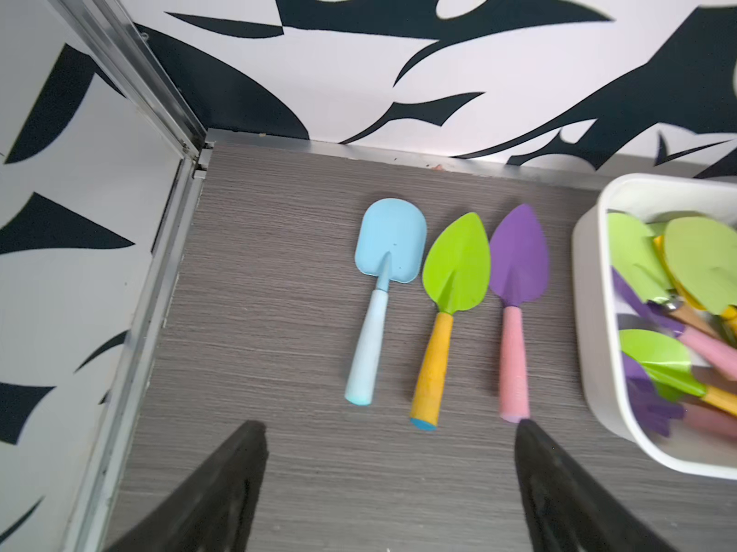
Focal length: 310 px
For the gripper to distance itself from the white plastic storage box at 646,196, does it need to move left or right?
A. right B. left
B. left
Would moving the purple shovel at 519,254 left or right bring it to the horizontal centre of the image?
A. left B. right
A. left
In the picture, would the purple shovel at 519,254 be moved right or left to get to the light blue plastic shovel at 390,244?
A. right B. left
B. left
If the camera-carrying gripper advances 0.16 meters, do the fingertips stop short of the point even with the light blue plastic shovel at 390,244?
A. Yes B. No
A. Yes
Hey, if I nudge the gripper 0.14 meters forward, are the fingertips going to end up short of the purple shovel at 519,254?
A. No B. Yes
B. Yes
